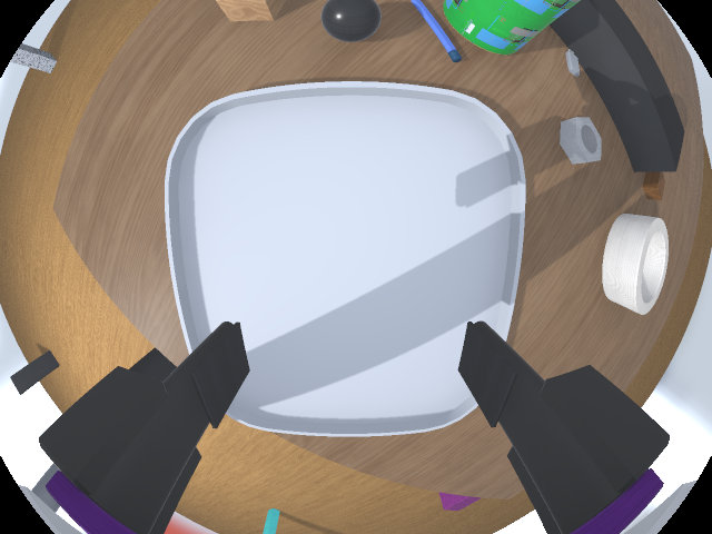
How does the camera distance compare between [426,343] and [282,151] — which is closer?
[282,151]

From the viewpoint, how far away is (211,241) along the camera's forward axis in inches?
6.14

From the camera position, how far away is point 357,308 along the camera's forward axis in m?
0.168

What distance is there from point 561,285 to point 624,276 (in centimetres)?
7.8

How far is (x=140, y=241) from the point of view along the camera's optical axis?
0.157 metres

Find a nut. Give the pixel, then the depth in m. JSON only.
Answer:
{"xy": [574, 141], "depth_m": 0.127}

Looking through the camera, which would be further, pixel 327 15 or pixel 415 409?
pixel 415 409

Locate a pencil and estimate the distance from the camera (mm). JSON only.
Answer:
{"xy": [437, 30], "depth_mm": 119}

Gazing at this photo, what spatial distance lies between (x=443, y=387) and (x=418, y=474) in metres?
0.153

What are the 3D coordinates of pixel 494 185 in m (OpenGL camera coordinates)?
(0.097, 0.057, -0.150)

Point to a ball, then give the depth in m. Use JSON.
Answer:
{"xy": [350, 19], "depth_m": 0.097}

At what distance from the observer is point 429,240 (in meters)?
0.159

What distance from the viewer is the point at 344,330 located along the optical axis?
172 millimetres

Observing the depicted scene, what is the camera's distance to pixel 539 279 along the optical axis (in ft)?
0.557

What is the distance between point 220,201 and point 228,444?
154.5 centimetres

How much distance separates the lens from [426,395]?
0.615 feet

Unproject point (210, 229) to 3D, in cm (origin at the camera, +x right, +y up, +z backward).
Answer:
(-10.2, 2.6, -15.4)

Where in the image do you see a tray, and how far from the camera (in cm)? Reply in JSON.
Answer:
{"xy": [346, 248], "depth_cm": 15.9}

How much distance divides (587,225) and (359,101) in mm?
224

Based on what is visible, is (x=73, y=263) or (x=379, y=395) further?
(x=73, y=263)

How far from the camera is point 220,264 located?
0.524 feet
